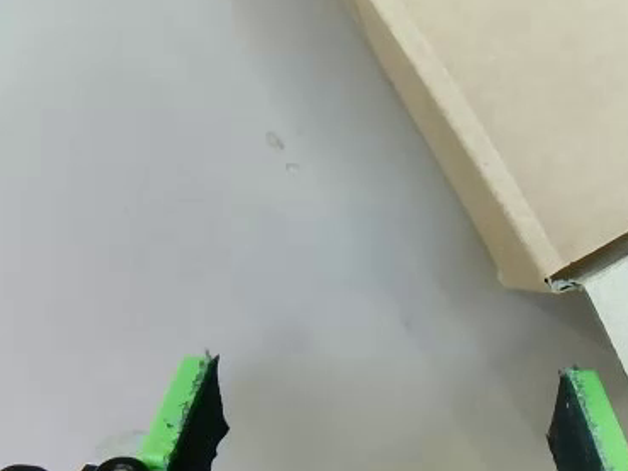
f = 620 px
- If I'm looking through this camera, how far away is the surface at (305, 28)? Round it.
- approximately 26 centimeters
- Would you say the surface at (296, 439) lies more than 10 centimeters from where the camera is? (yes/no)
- yes
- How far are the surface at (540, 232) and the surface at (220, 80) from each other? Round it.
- approximately 18 centimeters
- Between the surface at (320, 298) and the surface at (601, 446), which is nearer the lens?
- the surface at (601, 446)
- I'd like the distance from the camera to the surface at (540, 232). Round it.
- approximately 13 centimeters
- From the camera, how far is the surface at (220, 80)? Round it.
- approximately 27 centimeters
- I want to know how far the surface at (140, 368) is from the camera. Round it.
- approximately 26 centimeters
